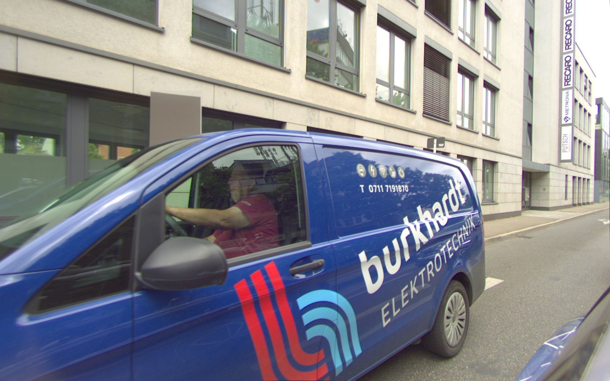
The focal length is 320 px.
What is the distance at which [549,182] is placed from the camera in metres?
22.9

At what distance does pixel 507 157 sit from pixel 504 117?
6.53 feet

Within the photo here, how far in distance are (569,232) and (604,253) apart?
448 cm

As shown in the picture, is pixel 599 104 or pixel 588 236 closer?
pixel 588 236

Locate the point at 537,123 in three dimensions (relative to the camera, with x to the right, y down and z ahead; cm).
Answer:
(1756, -457, 2347)

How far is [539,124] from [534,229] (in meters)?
15.2

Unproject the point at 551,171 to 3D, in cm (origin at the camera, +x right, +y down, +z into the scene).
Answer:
(1810, -108, 2280)

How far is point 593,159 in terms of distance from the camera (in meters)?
34.9

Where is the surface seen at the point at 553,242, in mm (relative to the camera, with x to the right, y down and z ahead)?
(7425, 1582, 9262)

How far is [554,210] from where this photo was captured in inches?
827

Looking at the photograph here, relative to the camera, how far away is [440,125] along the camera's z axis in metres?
11.6

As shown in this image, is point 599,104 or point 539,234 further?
point 599,104

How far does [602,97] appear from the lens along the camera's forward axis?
4106 centimetres

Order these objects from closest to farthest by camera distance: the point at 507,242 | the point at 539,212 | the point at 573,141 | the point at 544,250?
the point at 544,250 → the point at 507,242 → the point at 539,212 → the point at 573,141

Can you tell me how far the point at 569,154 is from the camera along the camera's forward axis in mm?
24098

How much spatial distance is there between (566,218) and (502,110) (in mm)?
6495

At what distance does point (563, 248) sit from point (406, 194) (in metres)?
8.64

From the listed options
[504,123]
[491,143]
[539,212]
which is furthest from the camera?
[539,212]

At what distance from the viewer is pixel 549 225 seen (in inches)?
529

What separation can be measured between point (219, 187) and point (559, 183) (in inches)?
1195

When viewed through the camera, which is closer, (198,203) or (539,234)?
(198,203)

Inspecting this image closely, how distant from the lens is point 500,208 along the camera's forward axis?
15771 millimetres

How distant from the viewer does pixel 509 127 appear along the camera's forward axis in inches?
650
